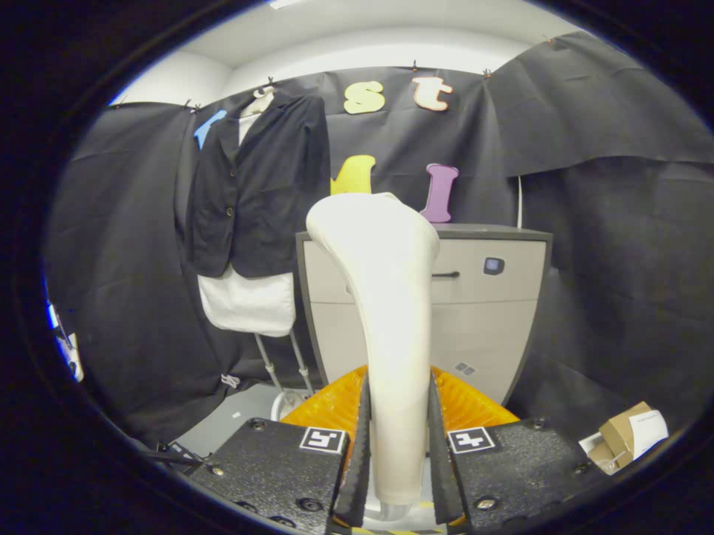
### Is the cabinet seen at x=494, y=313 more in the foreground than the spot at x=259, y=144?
yes

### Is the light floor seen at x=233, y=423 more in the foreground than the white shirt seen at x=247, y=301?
no

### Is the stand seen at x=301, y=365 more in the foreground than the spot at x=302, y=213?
no

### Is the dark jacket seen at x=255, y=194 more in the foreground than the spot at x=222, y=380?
yes

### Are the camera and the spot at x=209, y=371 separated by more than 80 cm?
yes

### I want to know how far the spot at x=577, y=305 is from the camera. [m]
Around 0.550 m.

